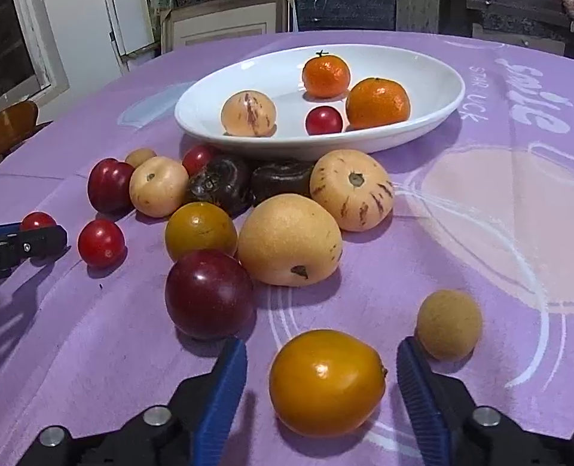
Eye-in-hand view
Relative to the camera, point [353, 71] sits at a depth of 0.386m.
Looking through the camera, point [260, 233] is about 0.159m away.
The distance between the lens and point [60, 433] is 0.064m.
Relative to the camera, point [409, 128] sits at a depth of 0.221m.
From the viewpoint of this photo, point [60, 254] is 0.239m away.
